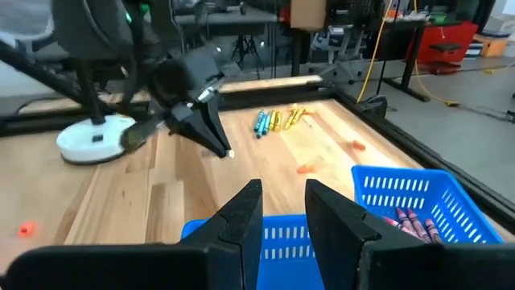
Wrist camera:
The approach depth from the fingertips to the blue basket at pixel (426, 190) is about 170 millimeters.
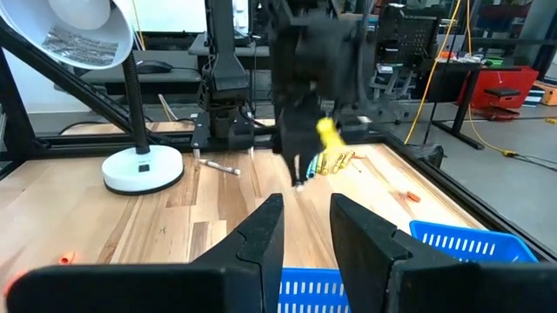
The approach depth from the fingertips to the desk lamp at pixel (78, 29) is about 284 millimeters.
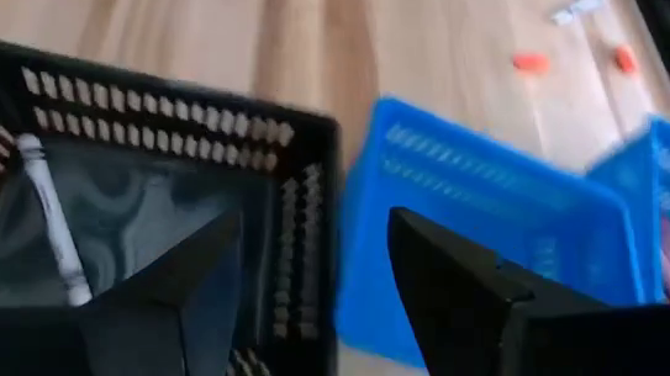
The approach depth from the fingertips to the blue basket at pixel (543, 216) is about 112 millimeters.
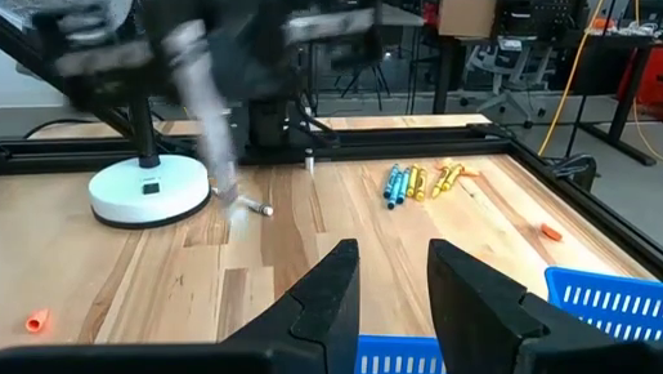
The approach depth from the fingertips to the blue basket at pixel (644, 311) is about 155 millimeters.
